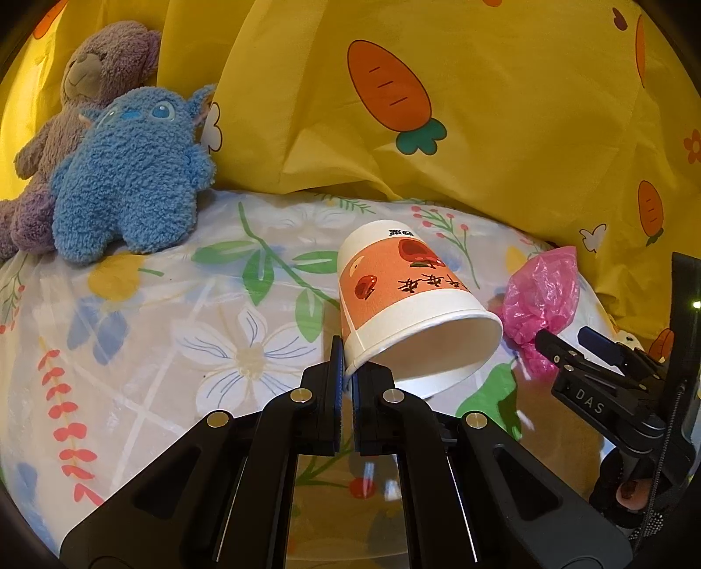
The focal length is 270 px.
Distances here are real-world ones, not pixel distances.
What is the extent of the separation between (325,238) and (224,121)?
15.9 centimetres

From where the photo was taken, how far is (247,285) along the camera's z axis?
196mm

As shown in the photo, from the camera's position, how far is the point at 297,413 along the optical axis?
71mm

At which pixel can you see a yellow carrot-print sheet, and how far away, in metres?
(482,109), 0.239 metres

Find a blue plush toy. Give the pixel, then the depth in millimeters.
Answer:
(131, 175), 163 millimeters

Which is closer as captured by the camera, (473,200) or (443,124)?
(443,124)

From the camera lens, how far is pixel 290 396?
7.6cm

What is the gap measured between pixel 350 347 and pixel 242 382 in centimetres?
8.3

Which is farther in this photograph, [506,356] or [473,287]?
[473,287]

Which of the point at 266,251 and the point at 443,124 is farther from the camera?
the point at 443,124

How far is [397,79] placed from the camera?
245 millimetres

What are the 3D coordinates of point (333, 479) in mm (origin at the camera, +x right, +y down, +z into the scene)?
(-7, 104, 110)

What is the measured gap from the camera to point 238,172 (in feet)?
0.814

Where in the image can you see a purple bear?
(101, 61)

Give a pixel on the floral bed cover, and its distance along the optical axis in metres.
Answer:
(131, 332), 0.140 metres

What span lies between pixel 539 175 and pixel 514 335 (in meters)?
0.206

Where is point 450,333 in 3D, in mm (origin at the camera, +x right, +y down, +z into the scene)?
(56, 29, 134)

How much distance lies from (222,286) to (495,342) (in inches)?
7.29

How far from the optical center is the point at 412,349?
144mm

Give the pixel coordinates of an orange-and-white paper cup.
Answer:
(407, 280)

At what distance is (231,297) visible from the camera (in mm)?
184

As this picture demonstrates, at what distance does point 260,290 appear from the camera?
19.5 centimetres

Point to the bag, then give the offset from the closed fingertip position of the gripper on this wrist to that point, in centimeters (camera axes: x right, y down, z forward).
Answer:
(543, 293), offset (15.0, -2.3, 3.3)
